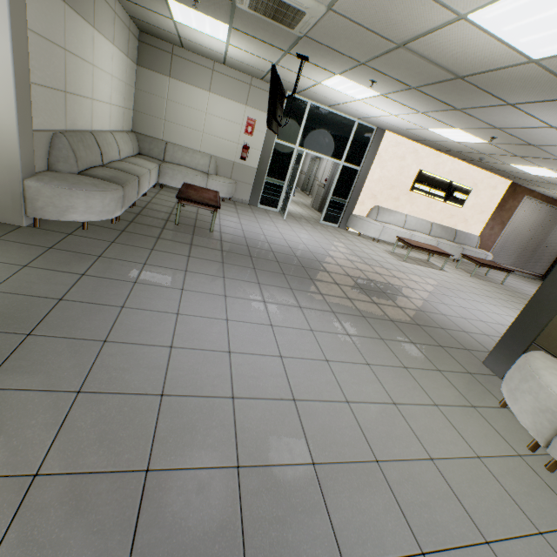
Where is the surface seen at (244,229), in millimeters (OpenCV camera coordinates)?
(-770, -1101, 6238)

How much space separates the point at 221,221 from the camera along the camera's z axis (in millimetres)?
6270

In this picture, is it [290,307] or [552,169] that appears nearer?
[290,307]

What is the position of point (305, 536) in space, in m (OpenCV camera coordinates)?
(0.14, 1.34, 1.45)

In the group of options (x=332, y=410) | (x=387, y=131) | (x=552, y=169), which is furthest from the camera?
(x=387, y=131)

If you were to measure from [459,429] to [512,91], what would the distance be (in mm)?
4237

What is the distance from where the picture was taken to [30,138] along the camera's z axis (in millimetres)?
3268

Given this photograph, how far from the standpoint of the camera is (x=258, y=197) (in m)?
8.87

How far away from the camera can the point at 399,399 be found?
2.62 m

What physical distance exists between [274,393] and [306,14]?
4191mm

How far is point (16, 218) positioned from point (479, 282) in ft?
35.3

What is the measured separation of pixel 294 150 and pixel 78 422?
8.50 m

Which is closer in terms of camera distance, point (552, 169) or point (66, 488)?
point (66, 488)

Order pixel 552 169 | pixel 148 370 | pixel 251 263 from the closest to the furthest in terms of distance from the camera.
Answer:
1. pixel 148 370
2. pixel 251 263
3. pixel 552 169

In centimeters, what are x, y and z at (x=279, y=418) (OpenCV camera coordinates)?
(1, 103, 205)

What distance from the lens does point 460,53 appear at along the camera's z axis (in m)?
3.17

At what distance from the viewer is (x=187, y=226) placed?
5.27 m

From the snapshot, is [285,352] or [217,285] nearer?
[285,352]

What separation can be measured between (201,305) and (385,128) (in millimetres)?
8241

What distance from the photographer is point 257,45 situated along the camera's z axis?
16.4ft

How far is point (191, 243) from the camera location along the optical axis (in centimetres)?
460

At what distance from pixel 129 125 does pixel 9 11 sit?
4.83m

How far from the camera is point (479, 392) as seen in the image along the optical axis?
3121mm
